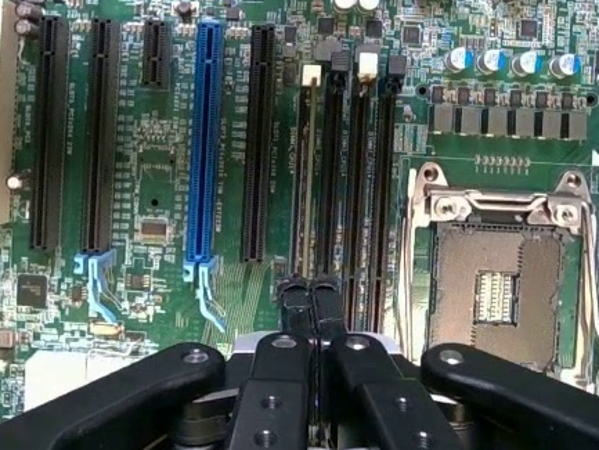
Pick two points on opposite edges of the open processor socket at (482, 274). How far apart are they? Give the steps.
Actual size ≈ 7.8 cm
Endpoints: (398, 270), (594, 281)
Size in the image = √((594 - 398)² + (281 - 270)²) = 196 px
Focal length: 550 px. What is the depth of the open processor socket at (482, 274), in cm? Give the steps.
Distance = focal length × actual size / size in the image = 550 × 7.8 / 196 = 21.9 cm
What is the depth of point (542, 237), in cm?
20.9
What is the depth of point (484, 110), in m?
0.21
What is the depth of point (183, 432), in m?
0.10
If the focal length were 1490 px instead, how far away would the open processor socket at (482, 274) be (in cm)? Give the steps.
Distance = focal length × actual size / size in the image = 1490 × 7.8 / 196 = 59.3 cm
